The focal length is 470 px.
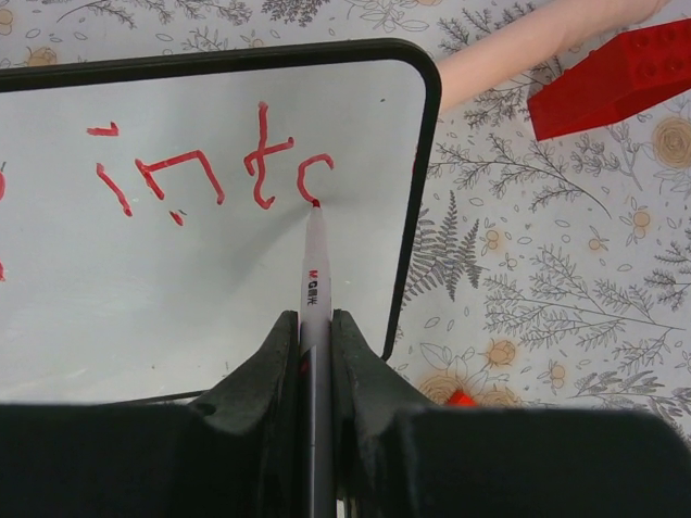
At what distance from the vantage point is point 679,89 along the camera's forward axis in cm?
28.4

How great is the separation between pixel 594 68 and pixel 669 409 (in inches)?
9.95

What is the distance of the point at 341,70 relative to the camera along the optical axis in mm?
154

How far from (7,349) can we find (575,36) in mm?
393

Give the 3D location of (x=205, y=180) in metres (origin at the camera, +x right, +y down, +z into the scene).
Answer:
(-0.053, -0.029, 0.175)

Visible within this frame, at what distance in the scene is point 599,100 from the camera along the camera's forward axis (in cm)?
28.2

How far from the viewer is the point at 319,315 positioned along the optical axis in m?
0.141

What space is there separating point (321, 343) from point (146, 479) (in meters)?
0.097

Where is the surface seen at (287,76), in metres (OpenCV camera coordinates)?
(-0.019, -0.059, 0.152)

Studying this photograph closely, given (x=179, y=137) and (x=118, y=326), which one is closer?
(x=179, y=137)

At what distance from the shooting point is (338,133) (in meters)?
0.171

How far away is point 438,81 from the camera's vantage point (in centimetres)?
16.3

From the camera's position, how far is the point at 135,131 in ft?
0.509

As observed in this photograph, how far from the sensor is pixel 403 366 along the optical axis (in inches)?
12.95

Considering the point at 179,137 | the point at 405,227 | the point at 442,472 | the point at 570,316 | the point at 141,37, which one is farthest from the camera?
the point at 570,316

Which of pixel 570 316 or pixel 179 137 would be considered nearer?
pixel 179 137

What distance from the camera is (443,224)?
0.338 m

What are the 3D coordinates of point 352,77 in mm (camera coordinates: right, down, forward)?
(2, -60, 156)

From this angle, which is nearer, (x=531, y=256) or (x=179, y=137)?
(x=179, y=137)

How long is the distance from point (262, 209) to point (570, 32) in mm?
265

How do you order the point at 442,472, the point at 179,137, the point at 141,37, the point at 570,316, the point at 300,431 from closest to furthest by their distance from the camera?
the point at 442,472
the point at 300,431
the point at 179,137
the point at 141,37
the point at 570,316

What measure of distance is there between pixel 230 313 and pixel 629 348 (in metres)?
0.294

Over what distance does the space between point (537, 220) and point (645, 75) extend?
0.118m
